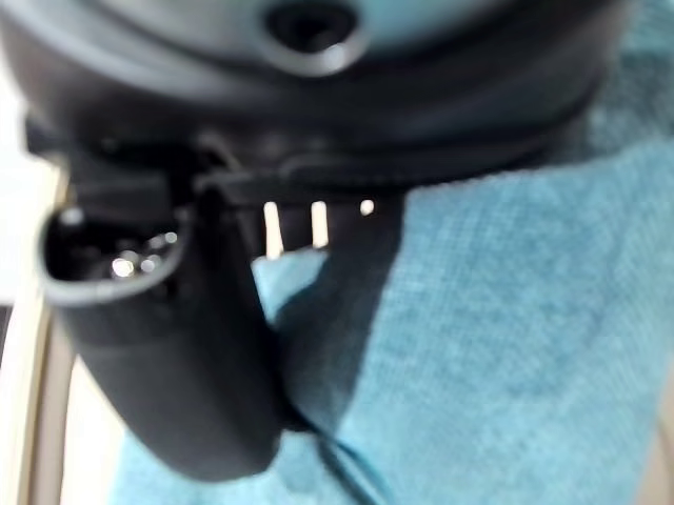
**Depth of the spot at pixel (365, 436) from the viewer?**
Maybe 7.8cm.

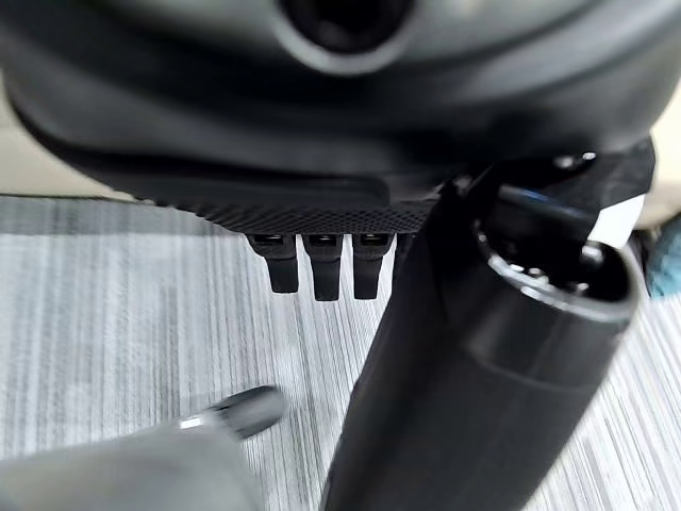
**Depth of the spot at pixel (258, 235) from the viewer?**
Maybe 11.6cm.

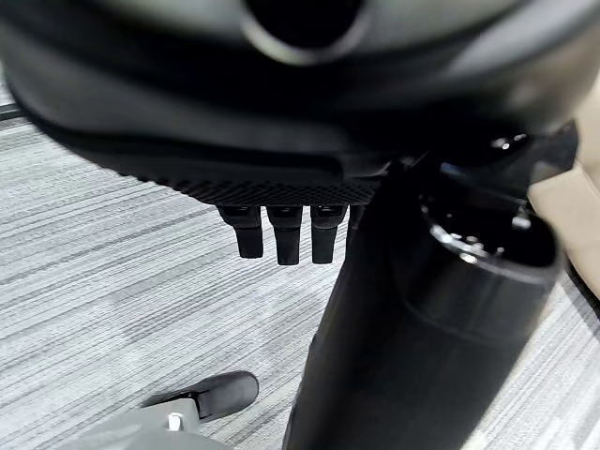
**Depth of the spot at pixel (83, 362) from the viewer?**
Maybe 50.2cm.

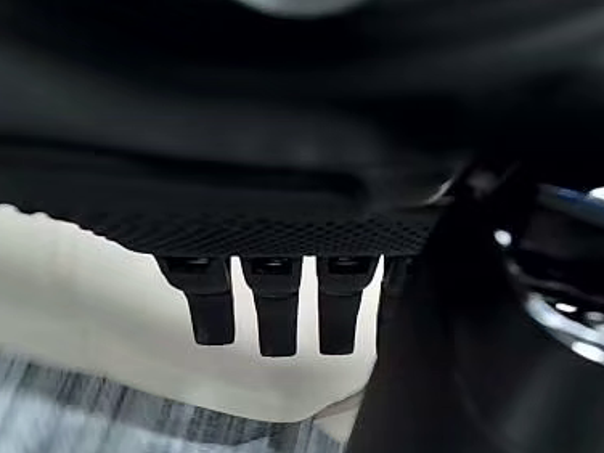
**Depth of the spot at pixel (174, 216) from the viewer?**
Maybe 7.4cm.

